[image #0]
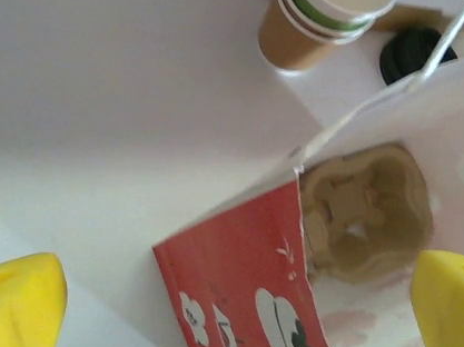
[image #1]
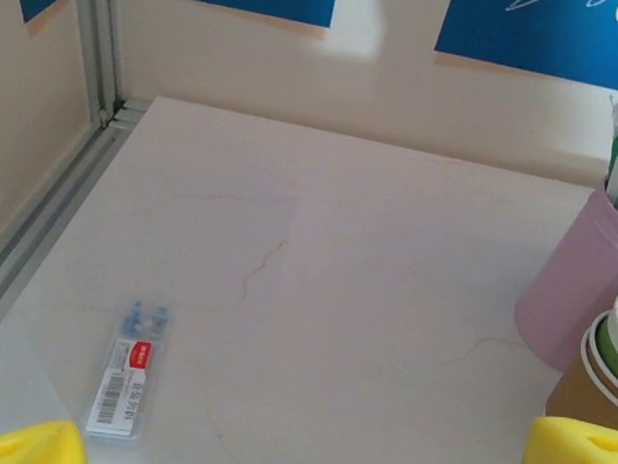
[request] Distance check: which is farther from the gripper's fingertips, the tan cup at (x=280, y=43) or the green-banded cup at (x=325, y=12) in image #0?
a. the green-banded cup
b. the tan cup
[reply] b.
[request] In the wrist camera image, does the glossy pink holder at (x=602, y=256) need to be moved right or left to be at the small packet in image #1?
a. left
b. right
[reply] a.
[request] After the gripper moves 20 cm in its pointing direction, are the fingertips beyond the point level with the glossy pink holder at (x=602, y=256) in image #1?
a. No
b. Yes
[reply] a.
